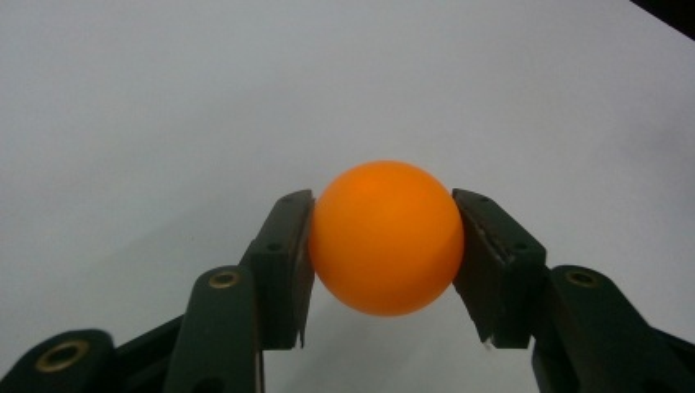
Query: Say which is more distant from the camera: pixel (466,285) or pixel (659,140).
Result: Pixel (659,140).
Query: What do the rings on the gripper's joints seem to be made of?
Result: They seem to be made of a brass-coloured metal.
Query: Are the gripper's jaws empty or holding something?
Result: They are holding something between them.
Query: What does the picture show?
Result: A dark two-fingered gripper holds a smooth orange ball in front of a plain pale grey surface.
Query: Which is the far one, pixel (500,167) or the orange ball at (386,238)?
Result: Pixel (500,167).
